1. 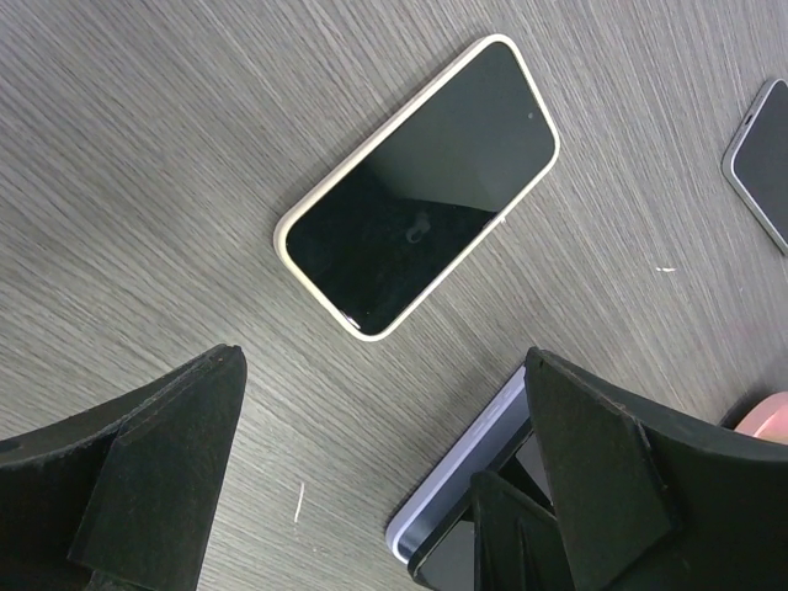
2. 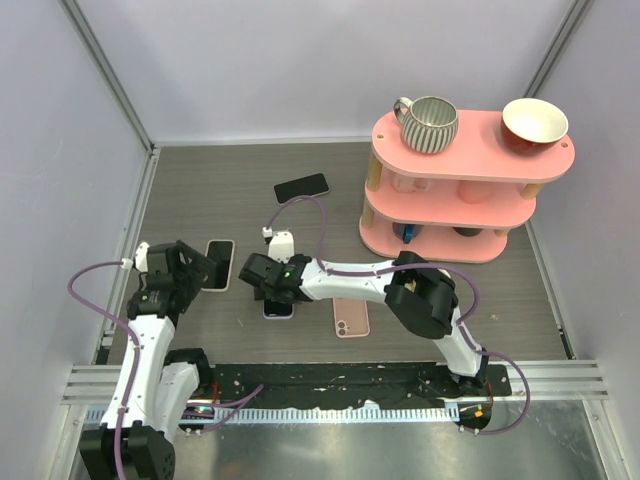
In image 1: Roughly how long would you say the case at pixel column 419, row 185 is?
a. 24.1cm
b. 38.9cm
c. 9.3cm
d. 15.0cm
d. 15.0cm

